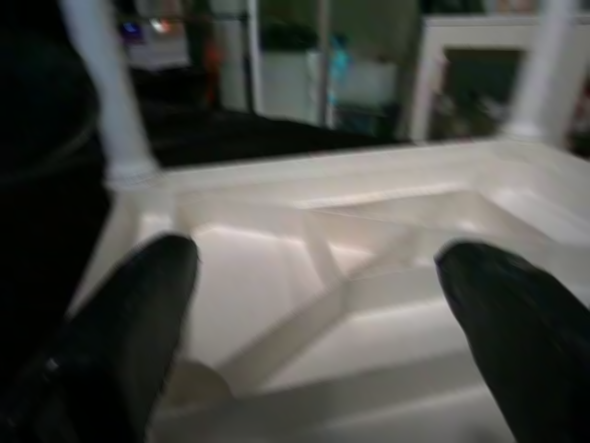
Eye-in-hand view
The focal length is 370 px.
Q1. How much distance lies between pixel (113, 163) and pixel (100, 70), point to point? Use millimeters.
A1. 88

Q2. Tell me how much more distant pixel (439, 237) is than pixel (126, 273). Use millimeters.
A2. 188

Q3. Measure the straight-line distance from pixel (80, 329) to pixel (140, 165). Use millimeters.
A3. 341

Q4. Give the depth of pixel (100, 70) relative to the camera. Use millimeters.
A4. 336

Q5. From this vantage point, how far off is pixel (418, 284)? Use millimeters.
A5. 229

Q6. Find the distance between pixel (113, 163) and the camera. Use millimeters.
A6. 369

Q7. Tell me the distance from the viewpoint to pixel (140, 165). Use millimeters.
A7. 373

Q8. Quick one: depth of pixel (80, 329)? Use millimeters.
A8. 64

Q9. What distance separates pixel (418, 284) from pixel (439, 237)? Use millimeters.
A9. 53

